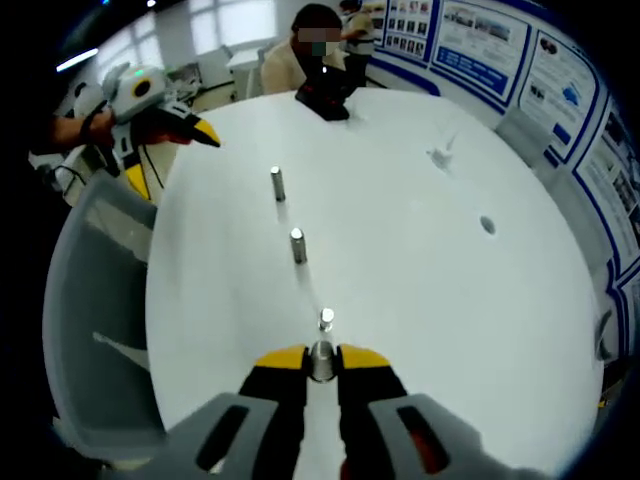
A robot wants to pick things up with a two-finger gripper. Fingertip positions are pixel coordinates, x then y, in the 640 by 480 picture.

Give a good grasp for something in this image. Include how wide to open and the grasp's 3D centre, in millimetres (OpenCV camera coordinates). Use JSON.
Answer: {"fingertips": [[283, 251], [314, 247]], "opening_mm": 36, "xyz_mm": [-28, 2, 241]}

